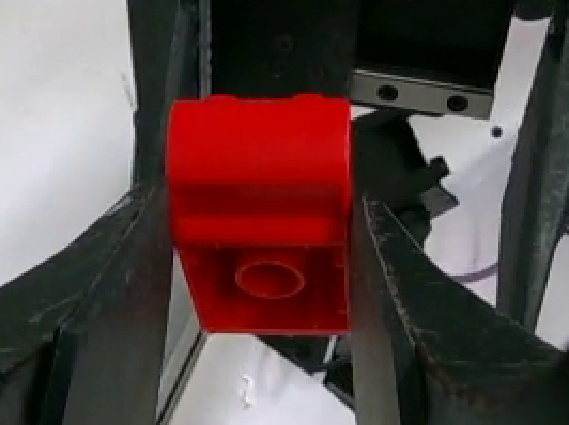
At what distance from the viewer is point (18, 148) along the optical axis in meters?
0.56

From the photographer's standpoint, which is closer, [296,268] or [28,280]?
[28,280]

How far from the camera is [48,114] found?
0.58 metres

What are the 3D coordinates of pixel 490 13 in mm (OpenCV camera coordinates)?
(56, -54, 221)

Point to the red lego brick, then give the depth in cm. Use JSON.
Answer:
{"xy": [259, 208], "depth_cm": 15.0}

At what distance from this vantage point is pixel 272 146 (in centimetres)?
14.5

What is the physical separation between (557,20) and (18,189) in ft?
1.40

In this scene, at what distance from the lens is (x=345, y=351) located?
2.064 feet

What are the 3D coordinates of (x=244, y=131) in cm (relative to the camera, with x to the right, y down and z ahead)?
(-0.7, -1.4, 14.6)

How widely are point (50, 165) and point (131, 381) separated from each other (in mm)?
475

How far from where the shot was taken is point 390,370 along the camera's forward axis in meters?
0.09

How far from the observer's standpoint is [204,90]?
0.20m

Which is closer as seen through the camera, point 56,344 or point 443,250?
point 56,344

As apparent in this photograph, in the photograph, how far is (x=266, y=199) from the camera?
5.83 inches

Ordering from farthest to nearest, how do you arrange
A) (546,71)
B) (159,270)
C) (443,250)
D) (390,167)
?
(443,250), (390,167), (546,71), (159,270)

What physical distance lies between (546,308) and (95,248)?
746 mm

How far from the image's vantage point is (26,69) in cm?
59.4

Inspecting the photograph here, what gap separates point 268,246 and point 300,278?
0.01 meters
